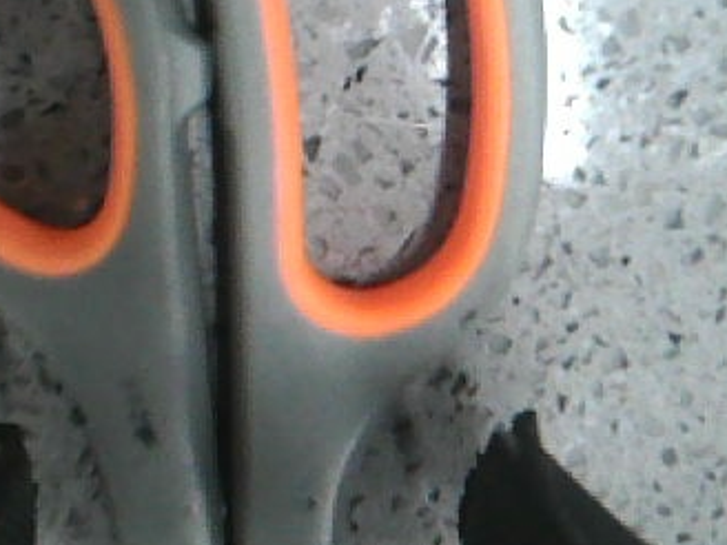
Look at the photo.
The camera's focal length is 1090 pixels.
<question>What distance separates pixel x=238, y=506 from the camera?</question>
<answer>The estimated depth of pixel x=238, y=506 from the camera is 13 centimetres.</answer>
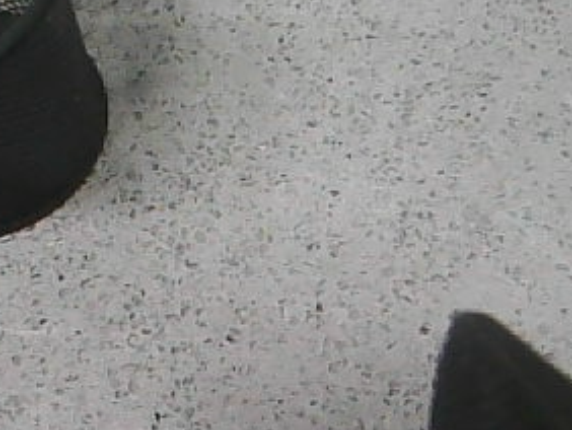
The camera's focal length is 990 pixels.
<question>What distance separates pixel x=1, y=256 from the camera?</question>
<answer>The estimated depth of pixel x=1, y=256 from the camera is 30 centimetres.</answer>
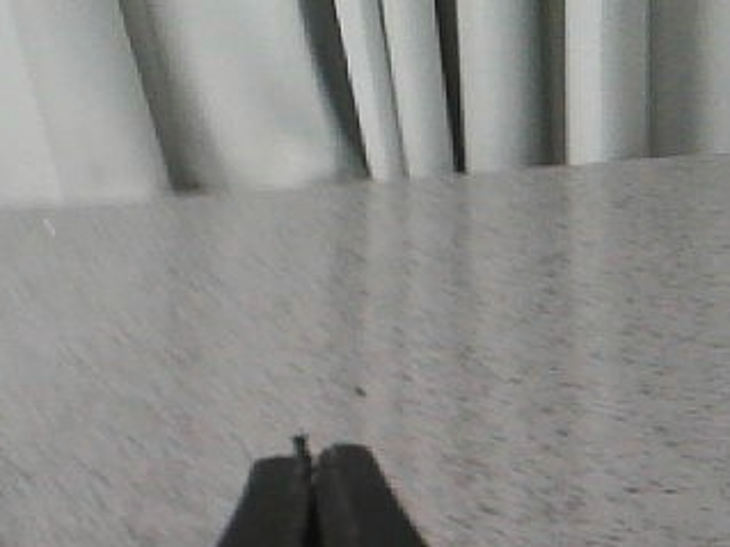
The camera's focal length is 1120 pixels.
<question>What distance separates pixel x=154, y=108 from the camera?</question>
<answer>The estimated depth of pixel x=154, y=108 from the camera is 63 centimetres.</answer>
